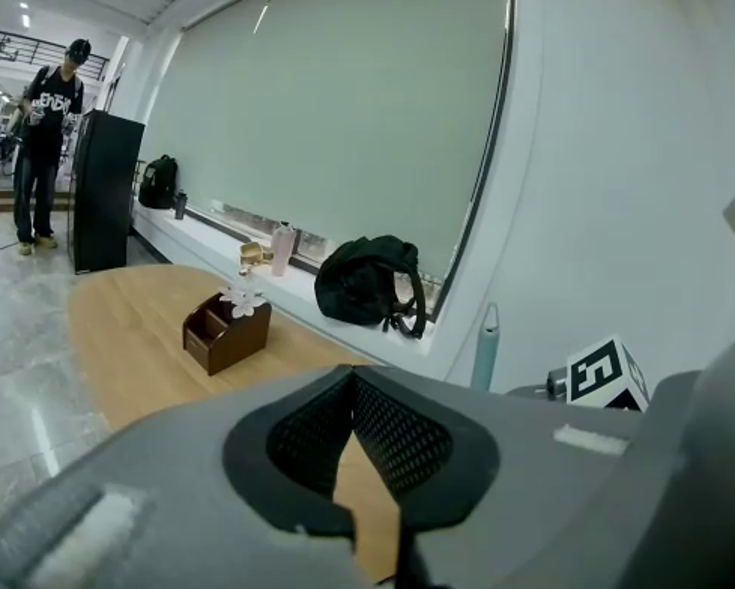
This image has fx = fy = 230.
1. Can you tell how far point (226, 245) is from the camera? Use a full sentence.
The z-distance from the camera to point (226, 245) is 121.1 centimeters.
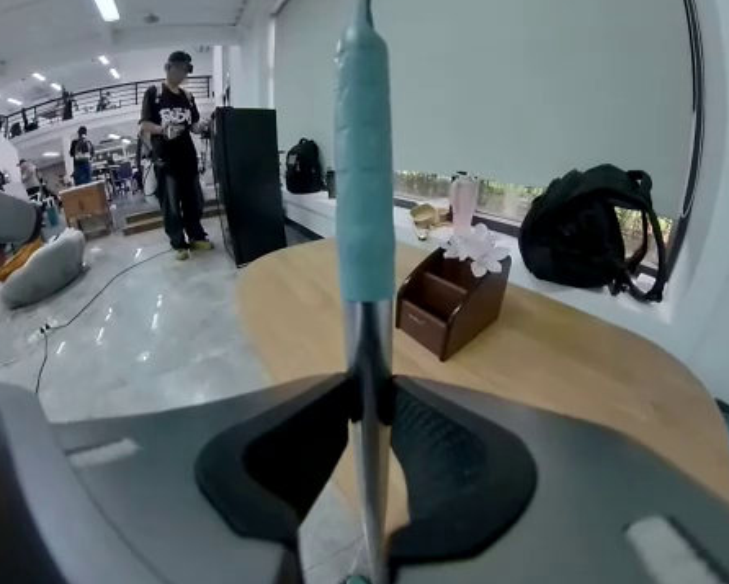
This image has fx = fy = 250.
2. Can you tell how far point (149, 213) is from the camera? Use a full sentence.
The z-distance from the camera to point (149, 213) is 262.2 centimeters.
